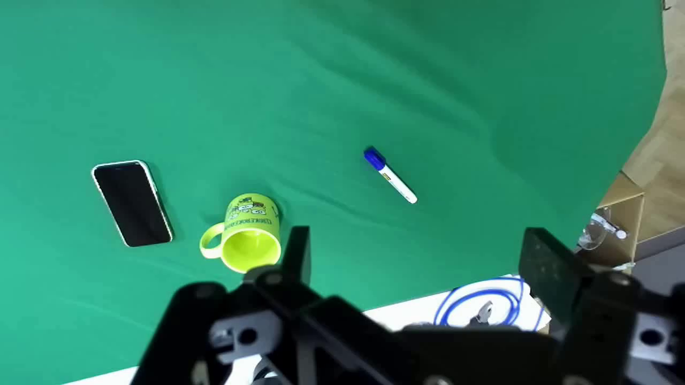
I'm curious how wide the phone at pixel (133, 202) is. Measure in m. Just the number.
0.077

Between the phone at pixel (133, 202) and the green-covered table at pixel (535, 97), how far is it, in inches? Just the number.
25.5

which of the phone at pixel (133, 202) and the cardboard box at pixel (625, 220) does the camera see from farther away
cardboard box

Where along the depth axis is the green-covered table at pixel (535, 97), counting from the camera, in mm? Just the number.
627

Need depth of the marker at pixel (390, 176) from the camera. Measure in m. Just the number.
0.639

